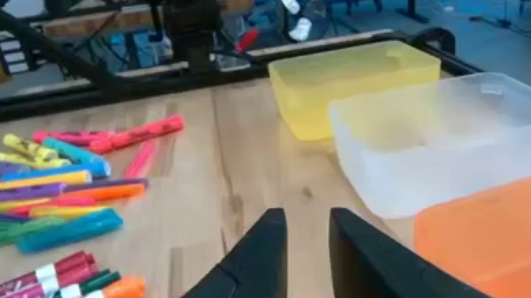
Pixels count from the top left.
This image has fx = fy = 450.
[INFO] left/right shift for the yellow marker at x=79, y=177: 216 mm left
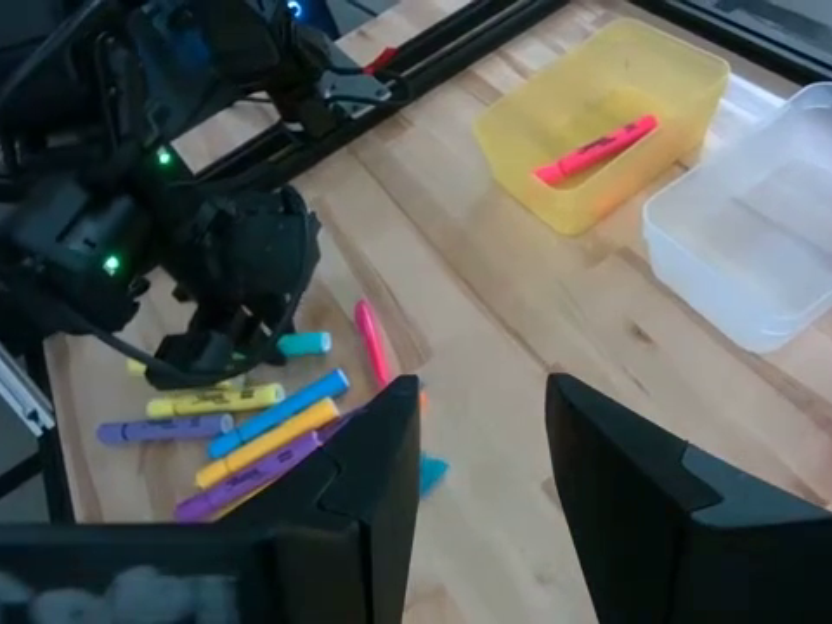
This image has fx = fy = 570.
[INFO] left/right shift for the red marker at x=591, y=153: 122 mm right
